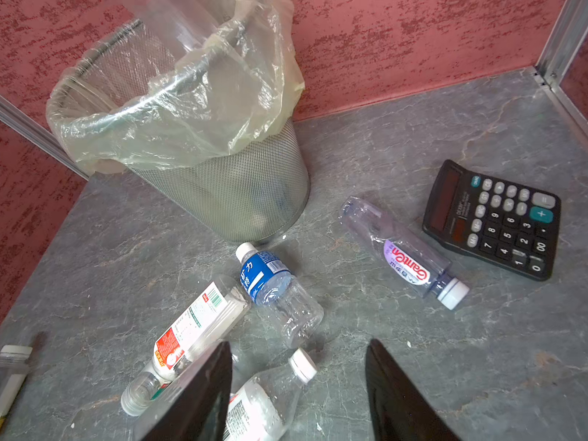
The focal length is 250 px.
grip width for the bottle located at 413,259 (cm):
5
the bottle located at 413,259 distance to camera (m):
0.30
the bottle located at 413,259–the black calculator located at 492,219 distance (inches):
5
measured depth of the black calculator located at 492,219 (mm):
320
